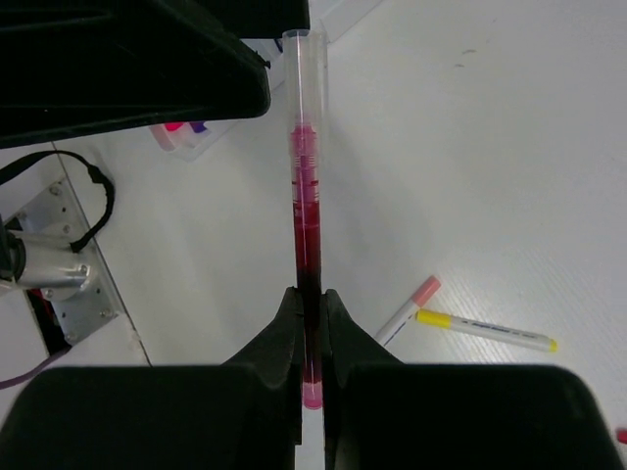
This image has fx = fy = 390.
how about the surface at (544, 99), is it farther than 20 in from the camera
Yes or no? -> no
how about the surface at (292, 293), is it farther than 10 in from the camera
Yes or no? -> no
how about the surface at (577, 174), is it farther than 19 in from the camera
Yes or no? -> no
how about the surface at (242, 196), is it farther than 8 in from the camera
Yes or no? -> yes
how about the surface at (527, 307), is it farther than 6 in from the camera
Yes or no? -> yes
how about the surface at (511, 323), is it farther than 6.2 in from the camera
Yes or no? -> yes
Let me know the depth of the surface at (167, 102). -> 3.8 in
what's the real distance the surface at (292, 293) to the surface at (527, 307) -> 11.7 in
